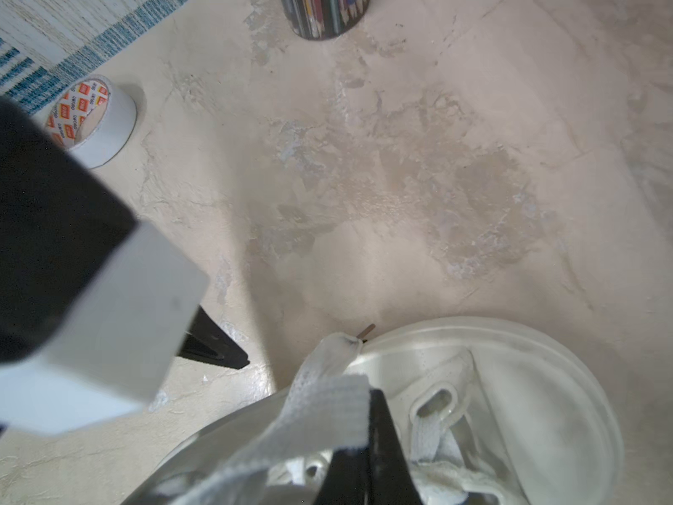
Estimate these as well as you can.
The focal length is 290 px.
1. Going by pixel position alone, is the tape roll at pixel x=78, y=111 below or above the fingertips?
above
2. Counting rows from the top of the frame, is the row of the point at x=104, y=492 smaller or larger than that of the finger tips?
larger
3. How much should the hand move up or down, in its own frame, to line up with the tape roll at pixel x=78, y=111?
2.9 in up
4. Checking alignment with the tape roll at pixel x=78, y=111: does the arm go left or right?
left
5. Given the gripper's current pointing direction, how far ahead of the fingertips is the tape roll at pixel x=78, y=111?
11.2 in
